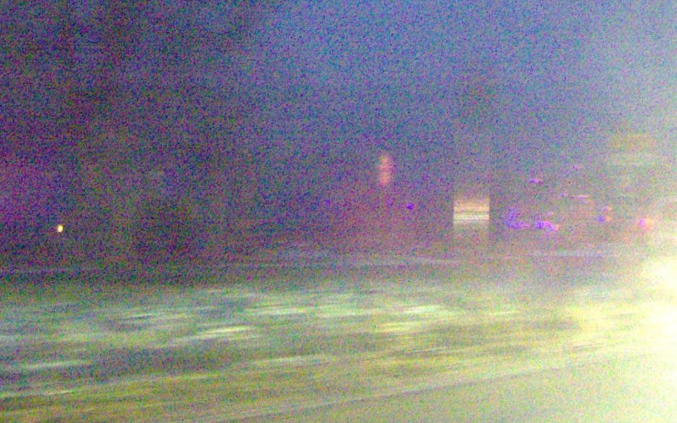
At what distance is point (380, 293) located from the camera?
11.2m

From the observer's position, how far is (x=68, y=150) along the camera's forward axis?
2283cm

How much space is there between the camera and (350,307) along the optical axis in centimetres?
998

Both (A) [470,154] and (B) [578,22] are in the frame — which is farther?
(B) [578,22]

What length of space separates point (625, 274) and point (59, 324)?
375 inches

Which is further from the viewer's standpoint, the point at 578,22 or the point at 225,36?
the point at 225,36

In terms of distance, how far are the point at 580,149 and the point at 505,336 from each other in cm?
865

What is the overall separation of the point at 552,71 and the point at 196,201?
1150 cm

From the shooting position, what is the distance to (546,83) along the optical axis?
16040 mm

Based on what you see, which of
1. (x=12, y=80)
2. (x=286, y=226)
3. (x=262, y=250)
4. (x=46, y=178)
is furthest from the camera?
(x=286, y=226)

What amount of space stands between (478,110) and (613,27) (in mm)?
8040

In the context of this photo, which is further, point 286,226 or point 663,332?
point 286,226

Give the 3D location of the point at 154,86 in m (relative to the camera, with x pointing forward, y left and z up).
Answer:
(14.86, 3.42, 2.23)

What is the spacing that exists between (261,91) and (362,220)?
563 inches

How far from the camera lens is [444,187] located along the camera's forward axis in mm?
38422

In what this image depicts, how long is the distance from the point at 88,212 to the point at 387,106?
14032 mm

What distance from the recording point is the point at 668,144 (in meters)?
15.2

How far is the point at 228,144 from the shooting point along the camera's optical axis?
2108 centimetres

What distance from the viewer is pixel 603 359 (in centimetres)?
769

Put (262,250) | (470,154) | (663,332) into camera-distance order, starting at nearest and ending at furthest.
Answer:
(470,154)
(663,332)
(262,250)

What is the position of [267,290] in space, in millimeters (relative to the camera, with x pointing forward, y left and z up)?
(10776, 945, -1001)

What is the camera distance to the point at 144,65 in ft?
50.0

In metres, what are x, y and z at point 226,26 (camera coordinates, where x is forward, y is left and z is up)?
(18.04, 2.53, 3.99)
